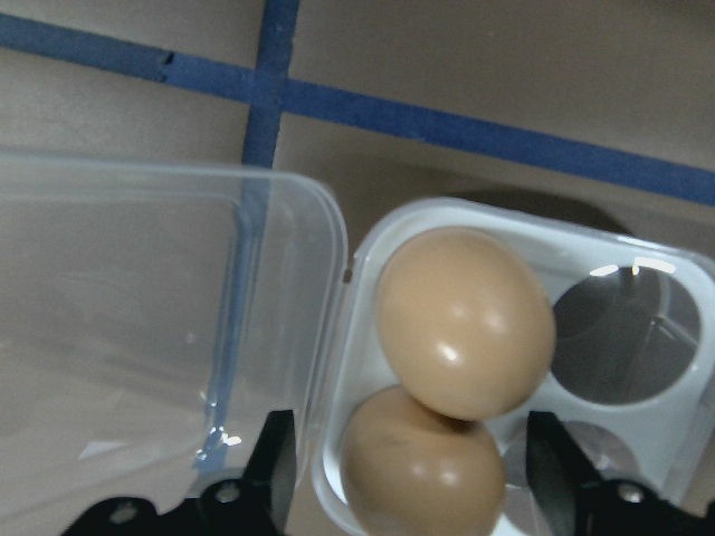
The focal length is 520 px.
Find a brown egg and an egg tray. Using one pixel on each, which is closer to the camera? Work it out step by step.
Brown egg: at (467, 329), depth ≈ 11.3 cm
Egg tray: at (651, 438), depth ≈ 14.7 cm
Depths: 11.3 < 14.7
Answer: brown egg
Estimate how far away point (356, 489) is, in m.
0.132
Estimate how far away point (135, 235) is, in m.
0.171
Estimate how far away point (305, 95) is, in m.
0.159
